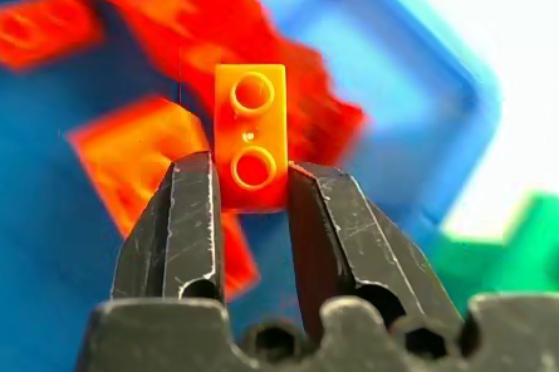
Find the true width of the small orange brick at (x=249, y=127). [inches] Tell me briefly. The real width of the small orange brick at (x=249, y=127) is roughly 0.6 in.
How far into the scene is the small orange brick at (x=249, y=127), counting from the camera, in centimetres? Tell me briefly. The distance between the lens and the small orange brick at (x=249, y=127) is 11.0 cm.
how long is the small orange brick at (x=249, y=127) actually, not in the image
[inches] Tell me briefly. Taking its longest dimension, the small orange brick at (x=249, y=127) measures about 1.3 in.
